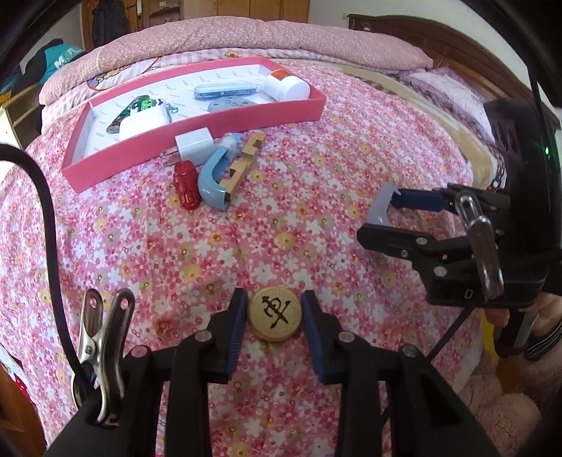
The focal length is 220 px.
the white bottle observed depth	19.6 cm
depth to pixel (220, 158)	15.1 cm
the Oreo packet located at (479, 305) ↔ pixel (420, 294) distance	No Oreo packet visible
Distance (pixel (432, 203), pixel (445, 258))	9.2 cm
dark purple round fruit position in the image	No dark purple round fruit in view
measured depth of the bed located at (316, 196)	16.8 cm
